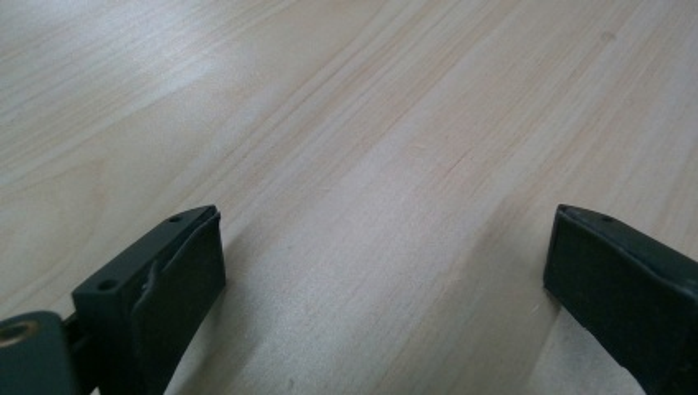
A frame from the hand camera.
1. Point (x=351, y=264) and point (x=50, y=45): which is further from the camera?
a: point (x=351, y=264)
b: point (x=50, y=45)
b
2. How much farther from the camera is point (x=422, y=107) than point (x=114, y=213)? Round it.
0.02 meters
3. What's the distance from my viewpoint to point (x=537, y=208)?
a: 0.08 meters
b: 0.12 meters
b
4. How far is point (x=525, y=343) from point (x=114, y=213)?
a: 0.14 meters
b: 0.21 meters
a
